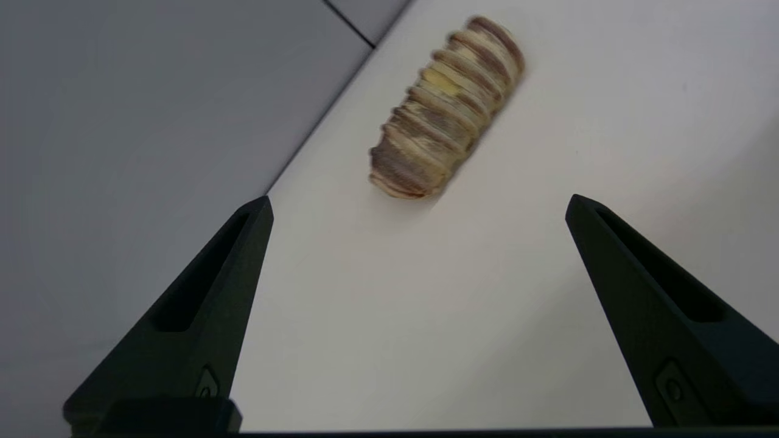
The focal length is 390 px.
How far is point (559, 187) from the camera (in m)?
0.288
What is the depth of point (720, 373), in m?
0.065
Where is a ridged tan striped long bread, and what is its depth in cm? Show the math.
Location: (439, 120)
Endpoints: (387, 193), (504, 28)
Apparent span = √((504 − 387)² + (193 − 28)²) = 202 px
True span ≈ 14.5 cm
Distance = focal length × true span / apparent span = 390 × 14.5 / 202 = 28.0 cm
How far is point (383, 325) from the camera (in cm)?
34.2
